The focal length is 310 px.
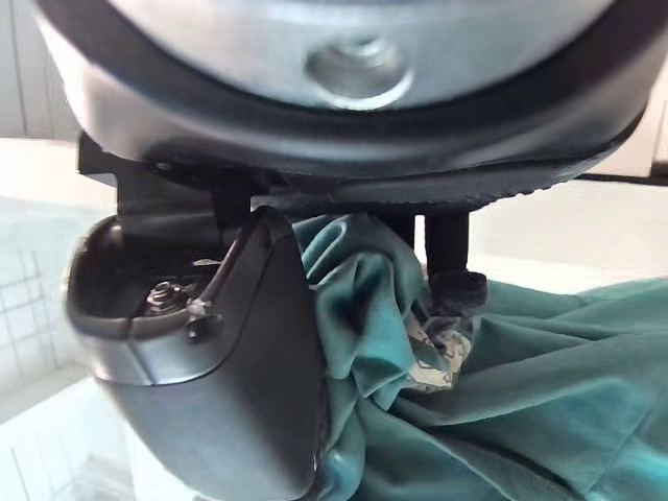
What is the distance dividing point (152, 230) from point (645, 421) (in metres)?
0.171

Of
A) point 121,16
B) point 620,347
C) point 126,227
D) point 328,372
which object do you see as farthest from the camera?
point 620,347

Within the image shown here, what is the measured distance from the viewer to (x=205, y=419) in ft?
0.198

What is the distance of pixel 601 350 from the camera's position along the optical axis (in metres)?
0.124

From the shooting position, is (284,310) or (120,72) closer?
(120,72)

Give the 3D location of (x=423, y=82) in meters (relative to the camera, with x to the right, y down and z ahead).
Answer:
(0.013, -0.027, 0.049)

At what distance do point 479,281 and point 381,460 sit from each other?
7.2 centimetres

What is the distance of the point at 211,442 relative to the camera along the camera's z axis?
0.211 ft

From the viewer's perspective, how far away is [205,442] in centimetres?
6.4

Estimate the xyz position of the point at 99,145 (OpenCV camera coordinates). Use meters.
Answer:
(-0.047, -0.021, 0.060)

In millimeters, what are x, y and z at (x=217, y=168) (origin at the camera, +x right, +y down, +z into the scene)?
(-24, -17, 62)

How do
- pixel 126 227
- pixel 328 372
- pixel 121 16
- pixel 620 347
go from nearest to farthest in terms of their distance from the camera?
pixel 121 16, pixel 126 227, pixel 328 372, pixel 620 347

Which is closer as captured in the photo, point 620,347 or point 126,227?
point 126,227

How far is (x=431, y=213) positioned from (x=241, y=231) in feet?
0.208

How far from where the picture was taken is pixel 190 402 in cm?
5.7

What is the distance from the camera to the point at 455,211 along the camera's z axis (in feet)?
0.331

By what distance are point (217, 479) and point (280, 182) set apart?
7.1 centimetres

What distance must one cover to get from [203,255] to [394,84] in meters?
0.047

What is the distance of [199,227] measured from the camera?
6.1 cm

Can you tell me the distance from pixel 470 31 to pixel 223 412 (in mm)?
75

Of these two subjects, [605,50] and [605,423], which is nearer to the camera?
[605,50]

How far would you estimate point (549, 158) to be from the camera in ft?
0.203

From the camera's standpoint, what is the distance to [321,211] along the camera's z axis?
3.59 inches
